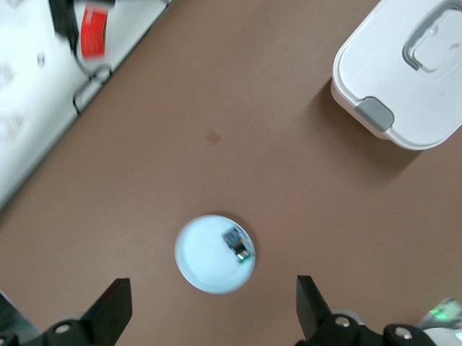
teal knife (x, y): Teal knife not found.
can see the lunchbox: Yes.
